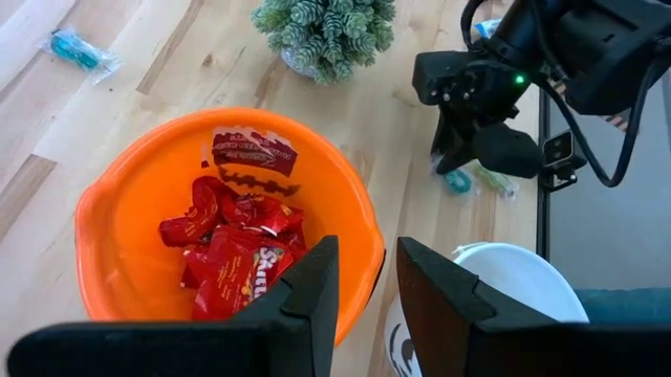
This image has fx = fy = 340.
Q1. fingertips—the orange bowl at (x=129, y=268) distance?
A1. 17 cm

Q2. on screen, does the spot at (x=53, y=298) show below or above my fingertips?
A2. Below

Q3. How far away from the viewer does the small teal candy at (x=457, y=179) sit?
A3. 41 cm

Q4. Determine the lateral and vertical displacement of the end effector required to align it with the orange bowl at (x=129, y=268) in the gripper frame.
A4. Left: 14 cm / down: 6 cm

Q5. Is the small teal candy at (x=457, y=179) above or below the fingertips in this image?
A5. Above

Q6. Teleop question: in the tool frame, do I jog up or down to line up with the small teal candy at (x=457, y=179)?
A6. Down

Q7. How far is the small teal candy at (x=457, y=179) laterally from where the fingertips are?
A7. Right: 13 cm

